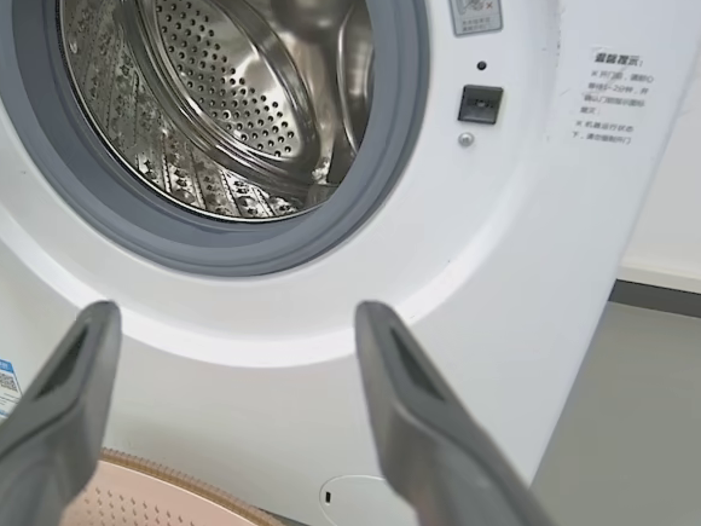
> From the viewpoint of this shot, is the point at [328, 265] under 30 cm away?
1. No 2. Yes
1
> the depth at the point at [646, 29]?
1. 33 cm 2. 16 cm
1
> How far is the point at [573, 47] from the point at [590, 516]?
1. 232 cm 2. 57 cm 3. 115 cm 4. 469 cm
2
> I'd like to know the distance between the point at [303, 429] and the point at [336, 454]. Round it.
4 cm.
